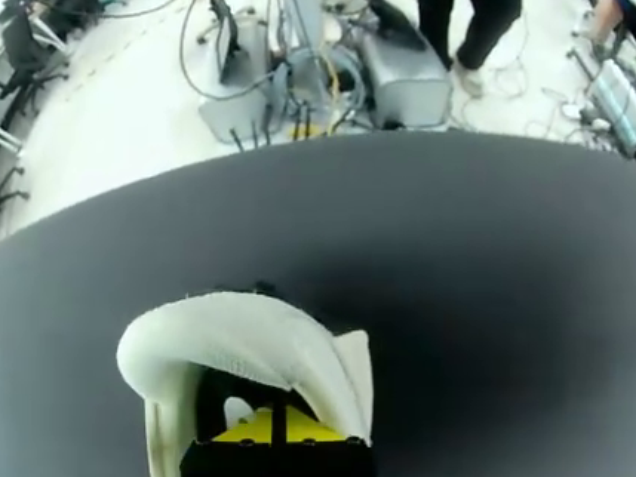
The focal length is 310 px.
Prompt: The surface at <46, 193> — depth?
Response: 53.2 in

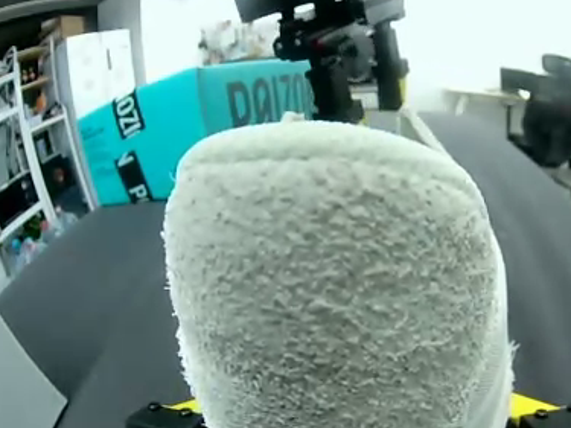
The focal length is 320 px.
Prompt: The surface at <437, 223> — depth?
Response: 1.8 in

